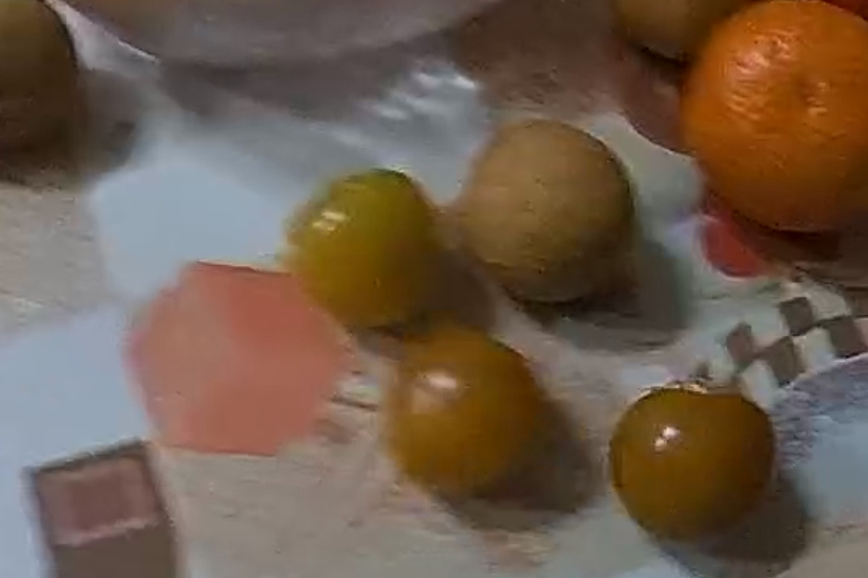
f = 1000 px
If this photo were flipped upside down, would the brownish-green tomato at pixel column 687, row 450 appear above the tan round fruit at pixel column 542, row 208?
yes
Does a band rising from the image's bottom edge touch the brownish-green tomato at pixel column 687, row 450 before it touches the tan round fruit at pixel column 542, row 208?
yes
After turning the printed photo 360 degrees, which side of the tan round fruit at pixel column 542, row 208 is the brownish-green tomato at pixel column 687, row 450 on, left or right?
right
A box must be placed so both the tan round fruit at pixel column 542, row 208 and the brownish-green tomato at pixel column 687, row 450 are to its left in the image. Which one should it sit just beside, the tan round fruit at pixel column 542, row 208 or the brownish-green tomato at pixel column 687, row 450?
the brownish-green tomato
